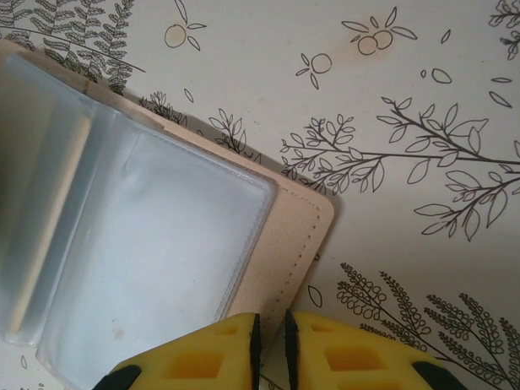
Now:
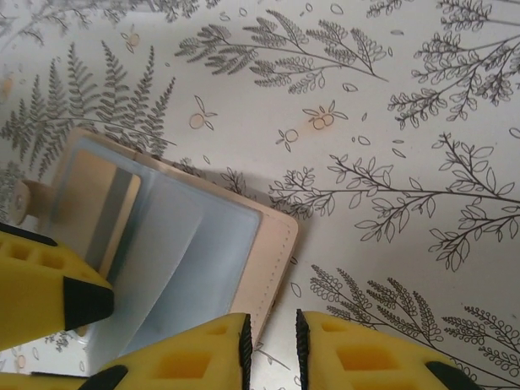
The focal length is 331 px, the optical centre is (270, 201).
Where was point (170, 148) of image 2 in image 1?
[137, 76]
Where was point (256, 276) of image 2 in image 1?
[257, 273]
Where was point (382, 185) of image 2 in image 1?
[466, 150]
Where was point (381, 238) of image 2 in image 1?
[455, 233]
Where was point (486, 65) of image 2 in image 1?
out of view
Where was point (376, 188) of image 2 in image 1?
[456, 155]
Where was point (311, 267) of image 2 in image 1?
[340, 266]
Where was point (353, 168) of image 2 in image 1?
[419, 120]
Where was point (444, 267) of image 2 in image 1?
out of view
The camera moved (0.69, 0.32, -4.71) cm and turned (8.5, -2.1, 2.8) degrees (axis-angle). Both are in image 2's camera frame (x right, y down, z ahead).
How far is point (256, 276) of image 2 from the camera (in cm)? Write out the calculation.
Match in image 1: (257, 273)
Lens distortion: small
Without the rotation = (257, 273) rotated by (-8.5, 2.1, -2.8) degrees = (274, 327)
Disparity in y = 327 − 276 = 51 px
Pixels from centre = 327 − 201 = 126 px
Depth = (focal length × move down − pixels from centre × move ahead) / disparity = (331 × 0.32 − 126 × (-4.71)) / 51 = (105.92 − (-593.46)) / 51 = 699.38 / 51 = 13.7 cm
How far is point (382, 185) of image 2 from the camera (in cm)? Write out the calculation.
Match in image 1: (466, 150)
Lens distortion: small
Without the rotation = (466, 150) rotated by (-8.5, 2.1, -2.8) degrees = (478, 189)
Disparity in x = 478 − 382 = 96 px
Pixels from centre = 478 − 270 = 208 px
Depth = (focal length × move right − pixels from centre × move ahead) / disparity = (331 × 0.69 − 208 × (-4.71)) / 96 = (228.39 − (-979.68)) / 96 = 1208.07 / 96 = 12.6 cm
